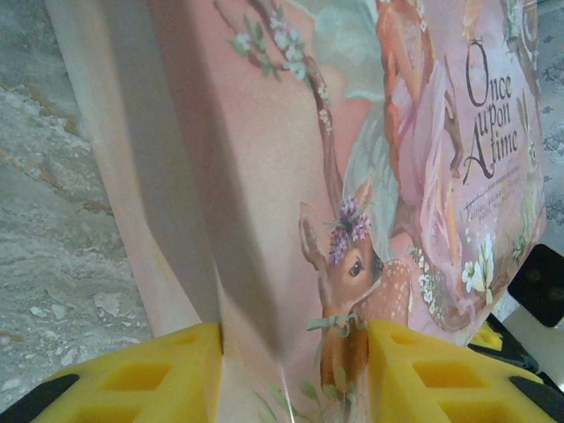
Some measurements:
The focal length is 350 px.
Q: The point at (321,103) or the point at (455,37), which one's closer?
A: The point at (321,103)
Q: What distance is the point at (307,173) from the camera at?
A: Roughly 0.074 meters
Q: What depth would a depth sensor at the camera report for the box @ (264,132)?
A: Roughly 0.067 meters
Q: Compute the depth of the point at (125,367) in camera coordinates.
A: Roughly 0.069 meters
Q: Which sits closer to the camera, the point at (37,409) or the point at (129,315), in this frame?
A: The point at (37,409)
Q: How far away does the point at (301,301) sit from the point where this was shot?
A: Roughly 0.074 meters
